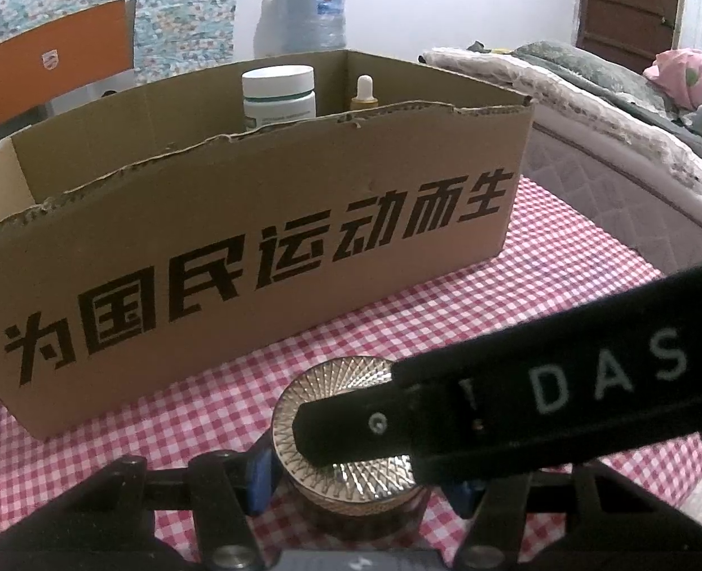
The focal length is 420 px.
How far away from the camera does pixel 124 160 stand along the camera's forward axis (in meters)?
0.30

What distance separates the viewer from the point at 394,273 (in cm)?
23.1

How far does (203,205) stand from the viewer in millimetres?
149

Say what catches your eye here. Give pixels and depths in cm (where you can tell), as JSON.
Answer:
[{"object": "checked desk", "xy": [468, 317], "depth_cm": 22.6}, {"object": "open cardboard box", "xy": [242, 267], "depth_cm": 17.6}, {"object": "small amber dropper bottle", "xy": [365, 95], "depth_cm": 28.9}, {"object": "small glass jar", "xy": [355, 506]}, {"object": "white-capped tub", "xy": [279, 97], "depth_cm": 26.6}]

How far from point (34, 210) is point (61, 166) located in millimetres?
217

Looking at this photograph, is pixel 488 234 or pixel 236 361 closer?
pixel 236 361

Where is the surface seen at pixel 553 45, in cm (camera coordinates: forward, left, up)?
(74.5, -43.6, 54.5)

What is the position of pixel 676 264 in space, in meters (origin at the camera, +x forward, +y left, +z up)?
(0.456, -0.449, 0.044)

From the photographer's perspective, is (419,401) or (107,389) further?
(107,389)

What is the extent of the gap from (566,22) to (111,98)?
124.90 inches

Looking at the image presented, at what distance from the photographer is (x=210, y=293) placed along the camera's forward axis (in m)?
0.17

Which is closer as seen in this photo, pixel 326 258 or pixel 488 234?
pixel 326 258

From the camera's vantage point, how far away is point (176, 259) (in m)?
0.15

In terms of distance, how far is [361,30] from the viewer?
5.892 ft

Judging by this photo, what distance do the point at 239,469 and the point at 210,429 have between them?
0.276 feet

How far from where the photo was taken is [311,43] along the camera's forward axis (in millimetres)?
1554

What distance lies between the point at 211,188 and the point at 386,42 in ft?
7.01

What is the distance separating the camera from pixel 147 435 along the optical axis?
0.554ft
